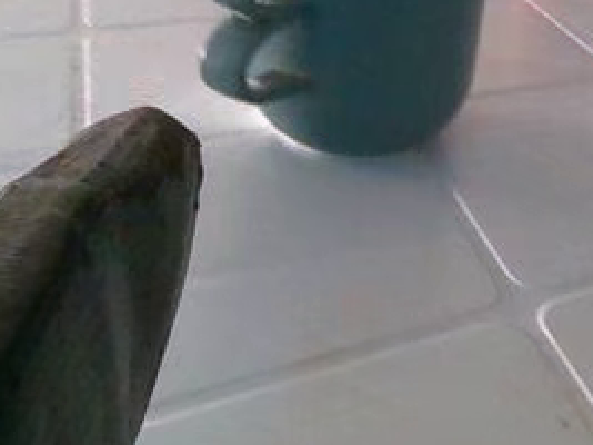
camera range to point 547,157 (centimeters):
28.8
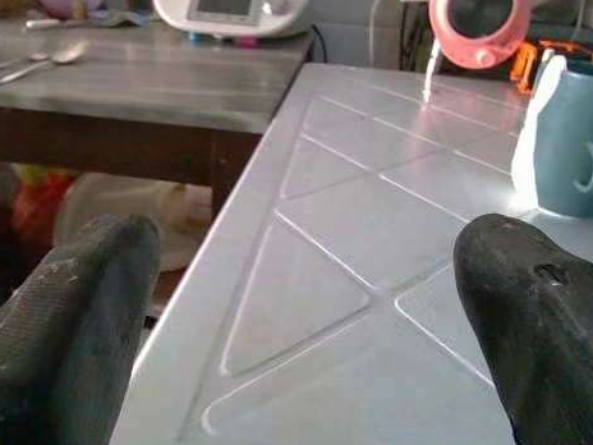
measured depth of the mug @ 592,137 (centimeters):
30.2
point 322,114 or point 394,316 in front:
point 394,316
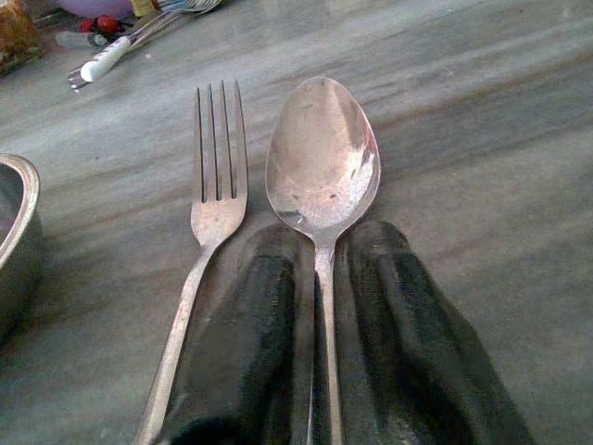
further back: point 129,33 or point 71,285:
point 129,33
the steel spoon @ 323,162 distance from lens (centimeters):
12.6
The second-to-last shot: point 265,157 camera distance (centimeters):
39.8
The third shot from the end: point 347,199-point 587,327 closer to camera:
point 587,327
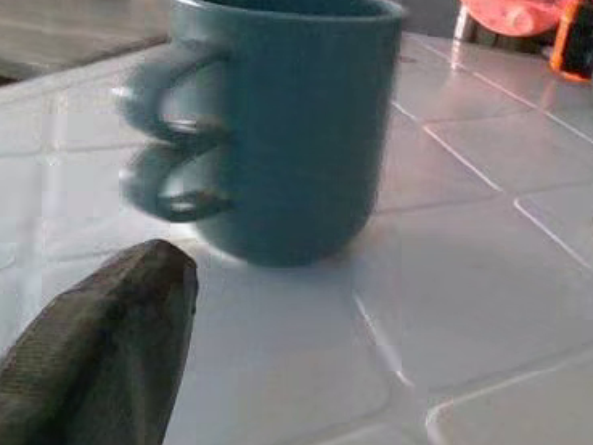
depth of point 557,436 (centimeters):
17.1
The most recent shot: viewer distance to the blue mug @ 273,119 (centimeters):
19.5
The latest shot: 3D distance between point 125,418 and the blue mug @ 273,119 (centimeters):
13.2
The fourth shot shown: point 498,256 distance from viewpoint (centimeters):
25.7
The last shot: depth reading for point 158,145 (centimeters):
19.0
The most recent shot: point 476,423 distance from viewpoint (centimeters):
17.4
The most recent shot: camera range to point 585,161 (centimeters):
36.1
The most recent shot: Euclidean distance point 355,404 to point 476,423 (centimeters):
3.4
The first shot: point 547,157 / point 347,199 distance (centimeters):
7.3
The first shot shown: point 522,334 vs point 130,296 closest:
point 130,296
